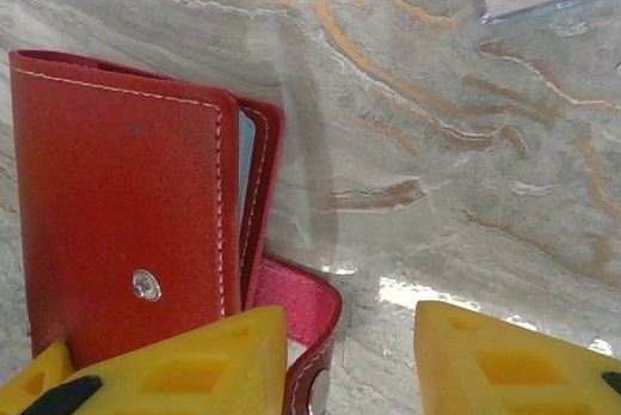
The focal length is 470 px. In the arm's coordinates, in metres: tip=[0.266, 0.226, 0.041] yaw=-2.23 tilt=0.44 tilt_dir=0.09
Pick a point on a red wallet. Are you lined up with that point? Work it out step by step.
Red wallet: pixel (127, 151)
Going straight down, the gripper lands at: (383, 274)
Offset right in the picture: about -0.052 m
Offset up in the picture: about 0.034 m
Picture right, in the arm's axes = (cos(yaw), sin(yaw)) = (cos(-2.23), sin(-2.23)) = (-0.612, -0.790)
Picture up, in the arm's axes = (-sin(yaw), cos(yaw)) = (0.790, -0.612)
Move = offset right * picture right + offset up * picture up = -0.052 * (-0.612, -0.790) + 0.034 * (0.790, -0.612) = (0.059, 0.020) m
Target = tip + move = (0.266, 0.226) + (0.059, 0.020) = (0.325, 0.246) m
Distance to move = sqrt(0.059^2 + 0.020^2) = 0.062 m
Lined up (within 0.02 m)? 0.062 >= 0.02, so no
